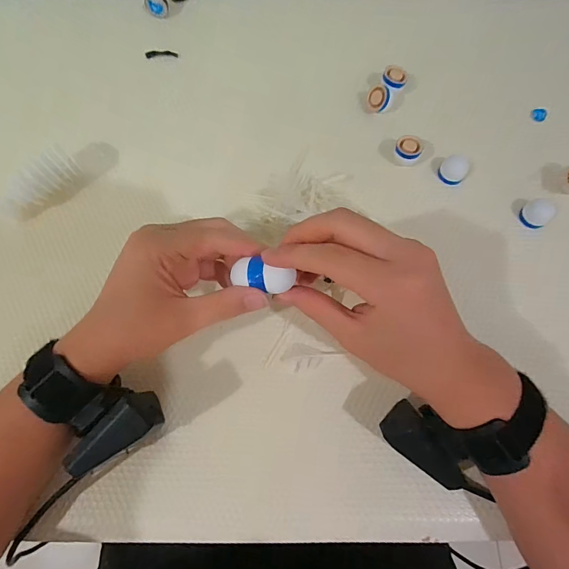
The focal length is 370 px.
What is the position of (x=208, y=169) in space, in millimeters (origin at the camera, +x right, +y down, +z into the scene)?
(-92, -139, 446)

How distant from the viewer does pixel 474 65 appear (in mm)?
431

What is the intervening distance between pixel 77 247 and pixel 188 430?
0.758 feet

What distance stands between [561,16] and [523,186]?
0.747 ft

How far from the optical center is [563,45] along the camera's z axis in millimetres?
430

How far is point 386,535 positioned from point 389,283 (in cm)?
21.9

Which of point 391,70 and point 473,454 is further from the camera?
point 391,70

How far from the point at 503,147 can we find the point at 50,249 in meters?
0.49

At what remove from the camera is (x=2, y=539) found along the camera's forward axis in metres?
0.27

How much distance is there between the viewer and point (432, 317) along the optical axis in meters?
0.21

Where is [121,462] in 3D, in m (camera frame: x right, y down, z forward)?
(-0.136, 0.148, 0.308)

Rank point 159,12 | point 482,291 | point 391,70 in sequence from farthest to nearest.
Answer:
point 159,12
point 391,70
point 482,291

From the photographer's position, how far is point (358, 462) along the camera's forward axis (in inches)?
12.18

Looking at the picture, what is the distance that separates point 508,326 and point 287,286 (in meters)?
0.24

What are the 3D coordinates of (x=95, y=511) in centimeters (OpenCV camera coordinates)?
(-15.1, 18.2, 29.7)

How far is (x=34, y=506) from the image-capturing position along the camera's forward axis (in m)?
0.28

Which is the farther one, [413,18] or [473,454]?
[413,18]

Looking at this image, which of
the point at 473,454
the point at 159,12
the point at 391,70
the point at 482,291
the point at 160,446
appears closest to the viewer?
the point at 473,454

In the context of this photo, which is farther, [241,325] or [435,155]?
[435,155]

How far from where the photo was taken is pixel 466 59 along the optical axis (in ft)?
1.42

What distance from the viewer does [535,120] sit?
1.348ft

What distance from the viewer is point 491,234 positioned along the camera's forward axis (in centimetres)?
36.6

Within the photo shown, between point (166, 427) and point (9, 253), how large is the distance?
9.30 inches
